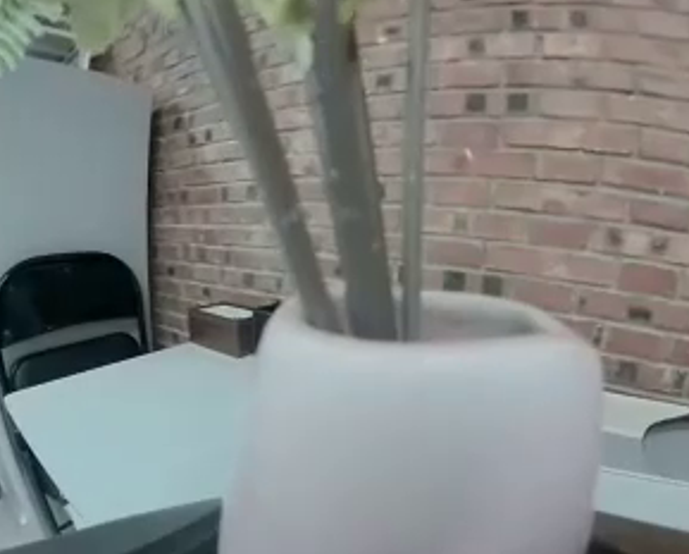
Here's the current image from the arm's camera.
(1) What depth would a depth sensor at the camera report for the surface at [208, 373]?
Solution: 73.7 cm.
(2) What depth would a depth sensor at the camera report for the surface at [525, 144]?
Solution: 61.1 cm.
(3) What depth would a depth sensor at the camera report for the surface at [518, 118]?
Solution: 61.2 cm.
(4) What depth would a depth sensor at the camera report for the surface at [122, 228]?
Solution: 100.7 cm.
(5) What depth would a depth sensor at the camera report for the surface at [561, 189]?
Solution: 58.6 cm.
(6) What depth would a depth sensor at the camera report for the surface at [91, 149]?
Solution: 89.2 cm.
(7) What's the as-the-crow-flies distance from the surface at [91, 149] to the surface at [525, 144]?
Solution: 108.0 cm.
